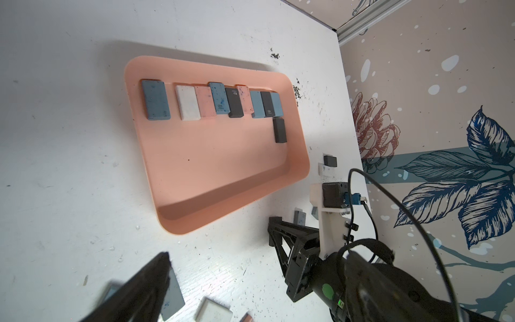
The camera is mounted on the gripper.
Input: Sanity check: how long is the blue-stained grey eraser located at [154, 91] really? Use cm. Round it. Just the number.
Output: 5
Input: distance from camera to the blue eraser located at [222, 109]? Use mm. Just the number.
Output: 276
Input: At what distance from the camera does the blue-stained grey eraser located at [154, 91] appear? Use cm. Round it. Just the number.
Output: 22
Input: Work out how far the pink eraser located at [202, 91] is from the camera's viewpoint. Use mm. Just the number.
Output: 263
